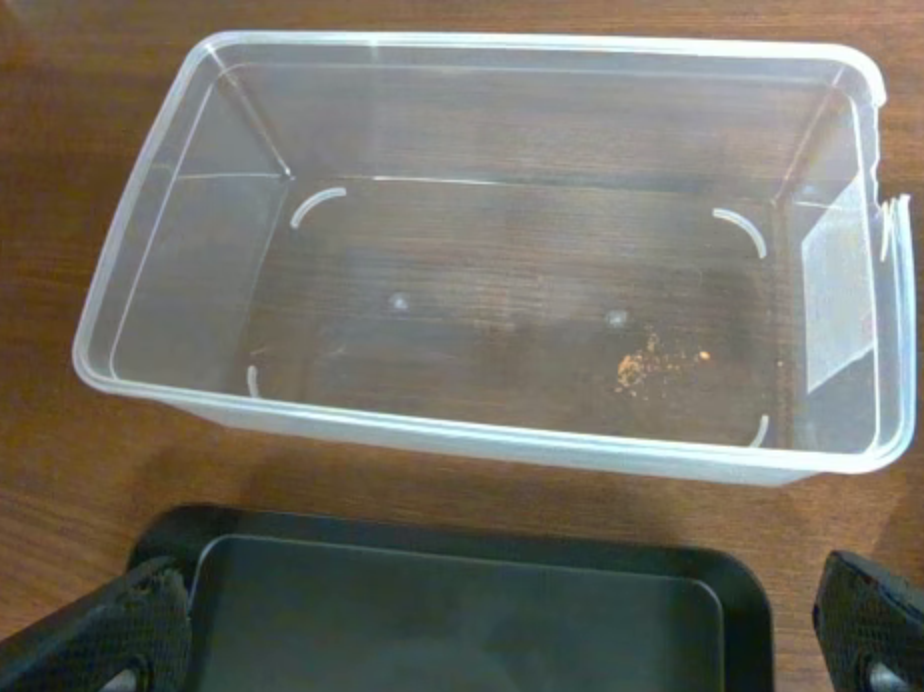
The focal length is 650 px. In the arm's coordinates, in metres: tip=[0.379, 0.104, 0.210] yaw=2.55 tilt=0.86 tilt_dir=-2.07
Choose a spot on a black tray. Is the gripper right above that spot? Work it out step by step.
Black tray: at (367, 619)
Spot straight below the gripper: (558, 621)
Gap right in the picture ≈ -0.088 m
Gap up in the picture ≈ 0.001 m
Picture right, in the arm's axes = (cos(yaw), sin(yaw)) = (cos(2.55), sin(2.55)) = (-0.830, 0.558)
Picture up, in the arm's axes = (-sin(yaw), cos(yaw)) = (-0.558, -0.830)
Move = gap right * picture right + gap up * picture up = -0.088 * (-0.830, 0.558) + 0.001 * (-0.558, -0.830) = (0.072, -0.050) m
New position = tip + move = (0.379, 0.104) + (0.072, -0.050) = (0.451, 0.054) m
Distance to move = sqrt(0.072^2 + (-0.050)^2) = 0.088 m
Lined up (within 0.02 m)? 0.088 >= 0.02, so no
